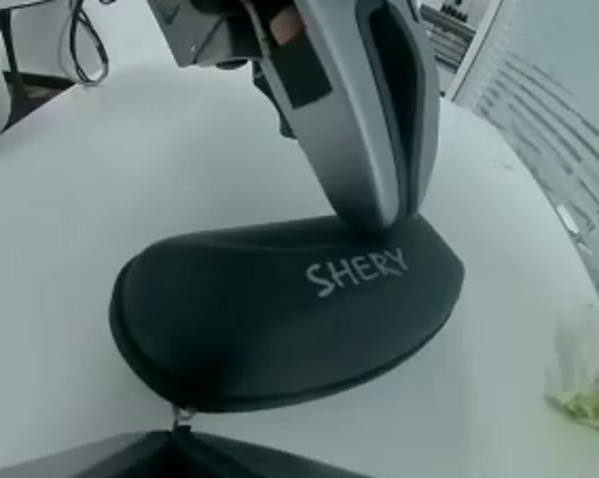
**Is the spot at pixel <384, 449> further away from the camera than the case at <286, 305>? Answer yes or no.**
Yes.

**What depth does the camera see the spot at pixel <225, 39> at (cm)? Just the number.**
15.4

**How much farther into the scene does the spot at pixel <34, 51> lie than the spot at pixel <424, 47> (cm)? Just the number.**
126.2

